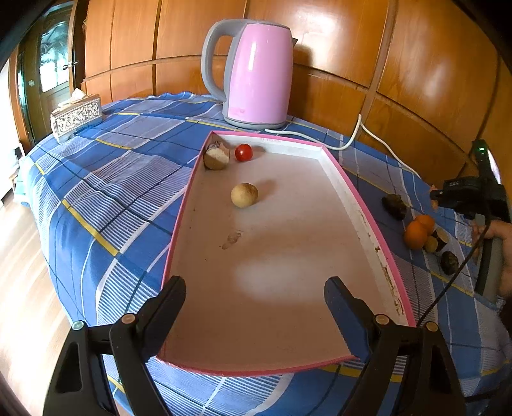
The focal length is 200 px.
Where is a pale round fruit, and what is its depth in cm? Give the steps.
Position in the image: (244, 194)
Endpoints: (230, 195), (257, 195)
Size in the image = 257 − 230 = 27 px
Physical size ≈ 2.6 cm
Distance = focal length × physical size ÷ size in the image = 200 × 2.6 ÷ 27 = 19.3 cm
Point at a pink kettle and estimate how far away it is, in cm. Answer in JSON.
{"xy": [255, 97], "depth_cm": 32.1}
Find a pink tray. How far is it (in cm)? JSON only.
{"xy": [255, 268], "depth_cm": 15.7}
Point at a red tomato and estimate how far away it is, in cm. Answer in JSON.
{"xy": [244, 150], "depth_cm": 25.6}
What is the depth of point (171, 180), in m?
0.224
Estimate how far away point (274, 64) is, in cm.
27.7
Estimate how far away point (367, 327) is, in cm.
6.2
